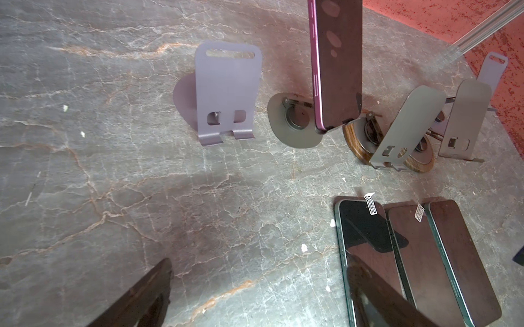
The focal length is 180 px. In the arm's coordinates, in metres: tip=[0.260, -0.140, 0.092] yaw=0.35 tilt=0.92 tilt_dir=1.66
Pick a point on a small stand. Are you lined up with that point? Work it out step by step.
Small stand: at (213, 94)
Spot straight below the gripper: (228, 260)
Gap right in the picture ≈ -0.029 m
Gap up in the picture ≈ 0.127 m
Picture right, in the arm's axes = (cos(yaw), sin(yaw)) = (cos(0.35), sin(0.35)) = (0.939, 0.343)
Picture up, in the arm's axes = (-sin(yaw), cos(yaw)) = (-0.343, 0.939)
Move = gap right × picture right + gap up × picture up = -0.029 × (0.939, 0.343) + 0.127 × (-0.343, 0.939) = (-0.071, 0.109) m
Goal = tip + move = (0.260, -0.140) + (-0.071, 0.109) = (0.189, -0.031) m
Distance to move = √((-0.071)² + 0.109²) = 0.130 m
Lined up (within 0.02 m)? 0.130 ≥ 0.02, so no
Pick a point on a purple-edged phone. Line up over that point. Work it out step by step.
Purple-edged phone: at (335, 16)
Spot straight below the gripper: (228, 260)
Gap right in the picture ≈ 0.066 m
Gap up in the picture ≈ 0.187 m
Picture right, in the arm's axes = (cos(yaw), sin(yaw)) = (cos(0.35), sin(0.35)) = (0.939, 0.343)
Picture up, in the arm's axes = (-sin(yaw), cos(yaw)) = (-0.343, 0.939)
Move = gap right × picture right + gap up × picture up = 0.066 × (0.939, 0.343) + 0.187 × (-0.343, 0.939) = (-0.002, 0.198) m
Goal = tip + move = (0.260, -0.140) + (-0.002, 0.198) = (0.258, 0.058) m
Distance to move = √((-0.002)² + 0.198²) = 0.198 m
Lined up already (within 0.02 m)? 0.198 ≥ 0.02, so no
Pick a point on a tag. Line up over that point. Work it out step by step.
Tag: at (372, 208)
Spot straight below the gripper: (228, 260)
Gap right in the picture ≈ 0.175 m
Gap up in the picture ≈ 0.050 m
Picture right, in the arm's axes = (cos(yaw), sin(yaw)) = (cos(0.35), sin(0.35)) = (0.939, 0.343)
Picture up, in the arm's axes = (-sin(yaw), cos(yaw)) = (-0.343, 0.939)
Move = gap right × picture right + gap up × picture up = 0.175 × (0.939, 0.343) + 0.050 × (-0.343, 0.939) = (0.147, 0.107) m
Goal = tip + move = (0.260, -0.140) + (0.147, 0.107) = (0.407, -0.033) m
Distance to move = √(0.147² + 0.107²) = 0.182 m
Lined up already (within 0.02 m)? 0.182 ≥ 0.02, so no
